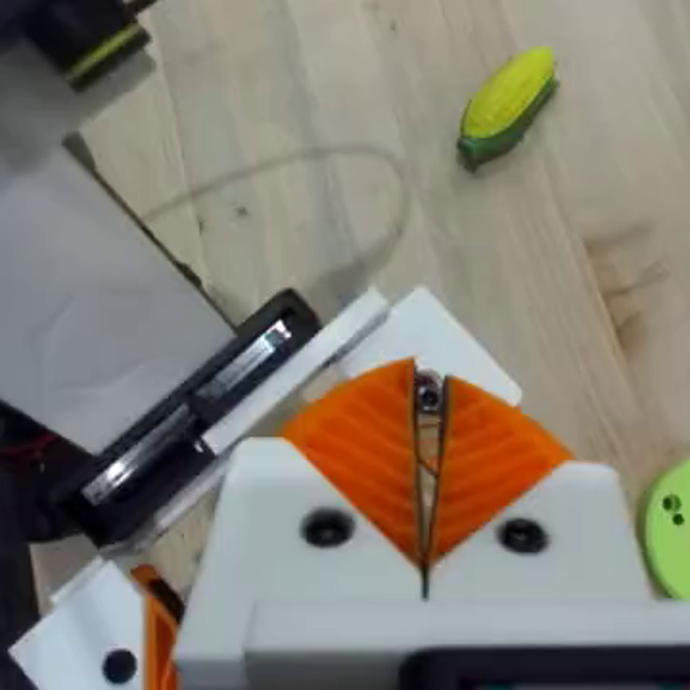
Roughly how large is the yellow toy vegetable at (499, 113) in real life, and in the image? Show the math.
Real size: about 8.8 cm
Edges: (464, 166), (545, 48)
Size in the image = sqrt((545 - 464)^2 + (166 - 48)^2) = 143 px
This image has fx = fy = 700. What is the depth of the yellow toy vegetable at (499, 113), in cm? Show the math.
Depth = focal length * real size / size in the image = 700 * 8.8 / 143 = 43.1 cm
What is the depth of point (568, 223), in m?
0.44
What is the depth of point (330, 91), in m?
0.46
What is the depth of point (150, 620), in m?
0.22
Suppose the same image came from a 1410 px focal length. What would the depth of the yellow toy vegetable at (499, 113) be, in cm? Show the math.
Depth = focal length * real size / size in the image = 1410 * 8.8 / 143 = 86.8 cm
